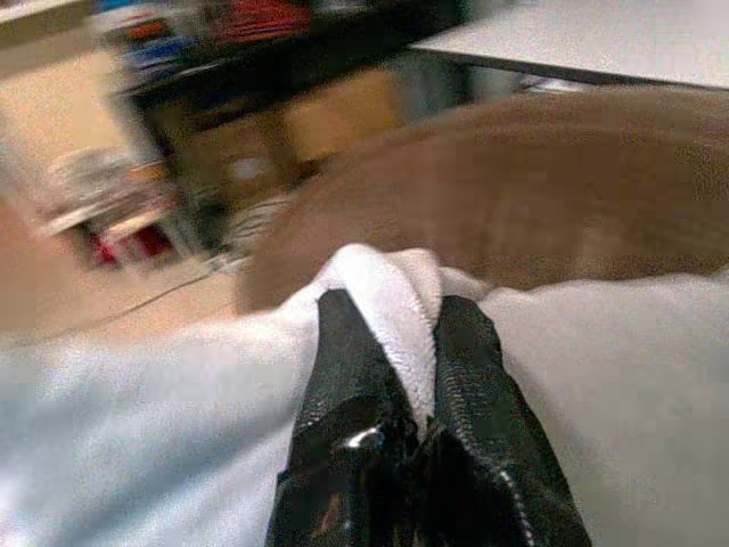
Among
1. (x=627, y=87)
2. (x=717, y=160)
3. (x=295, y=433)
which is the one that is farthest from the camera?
(x=627, y=87)

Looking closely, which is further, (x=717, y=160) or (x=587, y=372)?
(x=717, y=160)

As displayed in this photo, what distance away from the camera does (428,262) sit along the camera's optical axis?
90 mm

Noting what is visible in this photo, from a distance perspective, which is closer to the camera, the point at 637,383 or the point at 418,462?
the point at 418,462

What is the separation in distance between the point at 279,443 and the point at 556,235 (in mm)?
453

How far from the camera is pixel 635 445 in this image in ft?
0.312

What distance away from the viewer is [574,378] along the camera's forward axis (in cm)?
10.0

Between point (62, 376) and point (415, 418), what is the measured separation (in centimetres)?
5.6

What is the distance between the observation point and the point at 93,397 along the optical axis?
73mm

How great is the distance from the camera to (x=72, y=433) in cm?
7.1

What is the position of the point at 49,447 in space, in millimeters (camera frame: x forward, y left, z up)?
(69, 47, -27)

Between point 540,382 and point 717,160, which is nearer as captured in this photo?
point 540,382

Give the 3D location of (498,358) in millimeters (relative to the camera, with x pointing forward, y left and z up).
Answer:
(68, -20, -13)

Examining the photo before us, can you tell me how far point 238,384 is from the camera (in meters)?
0.078

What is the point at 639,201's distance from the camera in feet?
1.360

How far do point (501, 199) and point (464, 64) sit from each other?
402mm

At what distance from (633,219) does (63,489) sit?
1.507 ft

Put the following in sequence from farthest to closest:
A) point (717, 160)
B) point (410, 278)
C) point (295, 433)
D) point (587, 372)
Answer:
point (717, 160), point (587, 372), point (410, 278), point (295, 433)

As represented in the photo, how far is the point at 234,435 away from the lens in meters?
0.074

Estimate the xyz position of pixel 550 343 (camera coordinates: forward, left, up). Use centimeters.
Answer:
(10.7, -4.3, -1.7)

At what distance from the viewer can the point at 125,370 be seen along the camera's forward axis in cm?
7.7

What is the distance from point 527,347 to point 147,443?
0.080m
